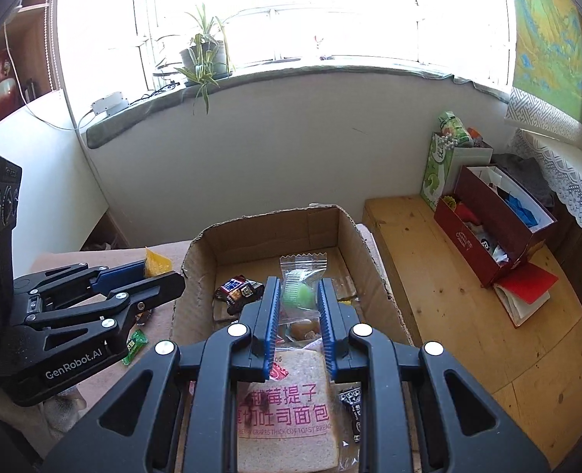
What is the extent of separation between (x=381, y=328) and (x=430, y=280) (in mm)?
422

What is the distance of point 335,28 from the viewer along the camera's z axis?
889 mm

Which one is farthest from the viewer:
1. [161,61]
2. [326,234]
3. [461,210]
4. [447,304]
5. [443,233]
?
[161,61]

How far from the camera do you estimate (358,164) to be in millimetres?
673

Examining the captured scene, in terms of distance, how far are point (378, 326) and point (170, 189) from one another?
721mm

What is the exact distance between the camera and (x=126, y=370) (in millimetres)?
187

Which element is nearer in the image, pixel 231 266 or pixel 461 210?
pixel 231 266

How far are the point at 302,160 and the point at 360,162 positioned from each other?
178 mm

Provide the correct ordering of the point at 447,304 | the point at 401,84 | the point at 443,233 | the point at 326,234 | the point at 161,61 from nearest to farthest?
the point at 326,234, the point at 447,304, the point at 401,84, the point at 443,233, the point at 161,61

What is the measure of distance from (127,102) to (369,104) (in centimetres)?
79.6

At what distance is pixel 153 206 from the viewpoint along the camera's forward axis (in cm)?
72.6

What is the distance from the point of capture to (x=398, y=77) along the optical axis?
19.02 inches

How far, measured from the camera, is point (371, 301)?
0.197m

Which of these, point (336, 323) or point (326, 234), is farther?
point (326, 234)

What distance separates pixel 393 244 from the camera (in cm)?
60.5

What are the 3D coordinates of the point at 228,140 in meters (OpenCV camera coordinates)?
(-0.173, -0.261, 0.599)

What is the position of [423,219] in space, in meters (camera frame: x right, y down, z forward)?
(0.416, -0.050, 0.661)

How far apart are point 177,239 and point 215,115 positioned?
496 mm

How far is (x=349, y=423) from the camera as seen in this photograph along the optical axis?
13.7 centimetres

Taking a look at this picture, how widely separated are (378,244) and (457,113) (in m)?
0.498

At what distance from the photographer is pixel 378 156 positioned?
65.3 centimetres

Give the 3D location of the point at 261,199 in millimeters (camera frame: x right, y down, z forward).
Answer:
(-94, -116, 739)
